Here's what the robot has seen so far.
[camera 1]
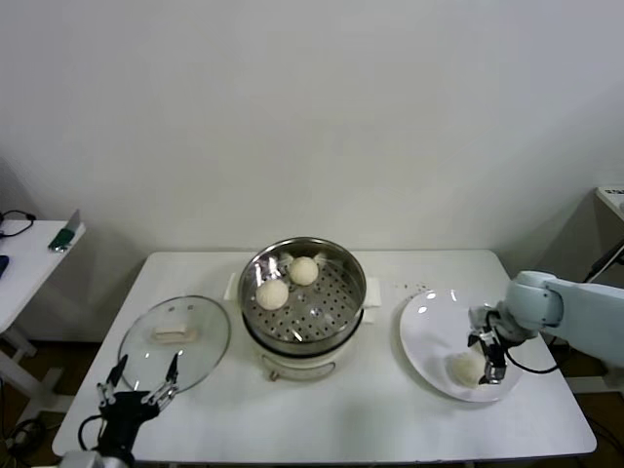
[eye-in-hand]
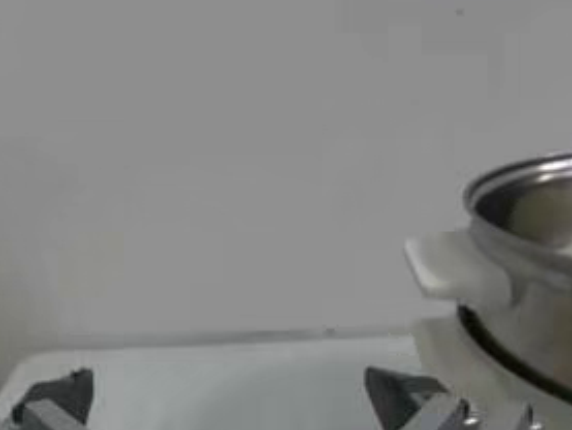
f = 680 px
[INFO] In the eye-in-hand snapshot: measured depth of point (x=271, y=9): 658 mm.
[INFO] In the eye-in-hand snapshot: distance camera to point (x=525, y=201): 498 mm.
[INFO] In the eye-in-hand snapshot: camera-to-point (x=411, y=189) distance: 710 mm.
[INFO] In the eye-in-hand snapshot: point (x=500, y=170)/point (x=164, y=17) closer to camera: Point (x=500, y=170).
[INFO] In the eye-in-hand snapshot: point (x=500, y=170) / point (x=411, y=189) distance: 221 mm.
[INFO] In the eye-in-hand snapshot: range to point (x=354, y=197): 711 mm.
